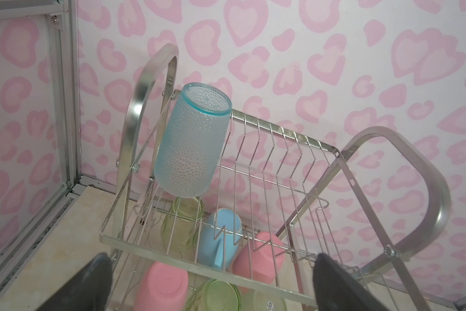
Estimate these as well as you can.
Question: Is the straight-line distance between the gripper's fingertips and the blue mug at most 0.1 metres? (yes/no)
Answer: no

Question: Which way, left or right, should the blue mug be dragged across the image to reach the chrome dish rack seen at (433, 189)?
Answer: right

Question: Is the chrome dish rack seen at (433, 189) located up or down from the blue mug, as seen in the picture?
Answer: up

Question: camera-relative depth of the blue mug versus the chrome dish rack seen at (433, 189): closer or farther?
Answer: farther

